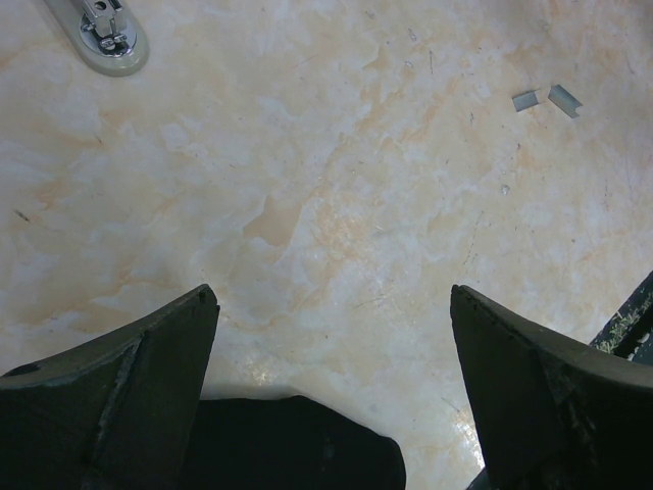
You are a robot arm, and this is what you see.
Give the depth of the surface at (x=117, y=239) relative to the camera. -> I'd say 222 mm.
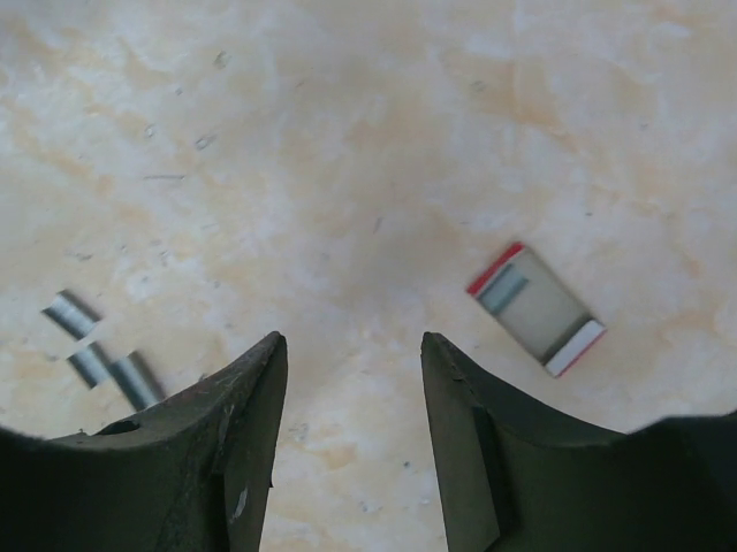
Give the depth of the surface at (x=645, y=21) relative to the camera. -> I'd say 221 mm.
